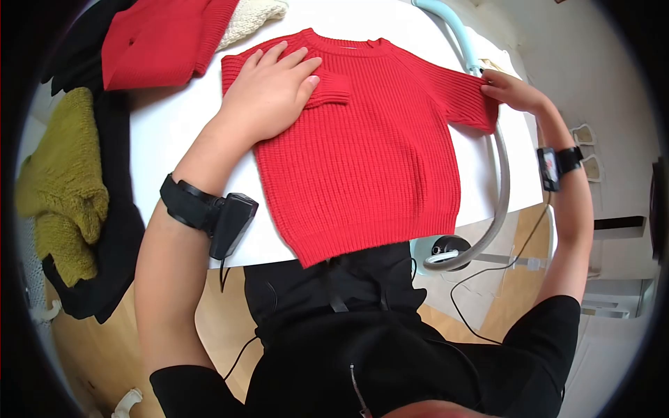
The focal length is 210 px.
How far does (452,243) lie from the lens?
951 millimetres

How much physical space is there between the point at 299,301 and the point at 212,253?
250mm

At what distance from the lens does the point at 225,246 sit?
0.610 ft

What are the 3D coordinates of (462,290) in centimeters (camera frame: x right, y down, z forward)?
(77.8, 51.1, 113.7)

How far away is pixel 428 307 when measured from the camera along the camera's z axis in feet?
3.679

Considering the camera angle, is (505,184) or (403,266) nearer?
(505,184)

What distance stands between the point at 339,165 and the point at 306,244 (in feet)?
0.335

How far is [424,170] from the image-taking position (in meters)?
0.279

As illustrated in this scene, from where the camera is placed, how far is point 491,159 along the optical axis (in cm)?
36.5

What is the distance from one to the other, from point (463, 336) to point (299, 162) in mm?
1661

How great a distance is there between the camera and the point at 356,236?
257 mm

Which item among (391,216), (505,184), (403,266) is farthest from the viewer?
(403,266)

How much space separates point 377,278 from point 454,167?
26.0cm

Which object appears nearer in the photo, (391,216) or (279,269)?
(391,216)

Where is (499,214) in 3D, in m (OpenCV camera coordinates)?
(0.317, 0.007, 0.342)

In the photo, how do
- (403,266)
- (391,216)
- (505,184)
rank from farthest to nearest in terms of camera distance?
(403,266) > (505,184) > (391,216)

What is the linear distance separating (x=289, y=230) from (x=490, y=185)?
0.396 m

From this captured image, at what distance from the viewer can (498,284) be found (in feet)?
4.229

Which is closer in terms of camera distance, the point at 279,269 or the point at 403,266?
the point at 279,269

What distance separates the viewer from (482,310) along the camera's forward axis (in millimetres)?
1247

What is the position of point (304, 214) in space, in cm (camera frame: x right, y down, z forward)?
(-4.1, 0.4, 24.1)

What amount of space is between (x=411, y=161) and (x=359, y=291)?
0.271m

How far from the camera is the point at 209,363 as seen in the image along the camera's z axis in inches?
6.40
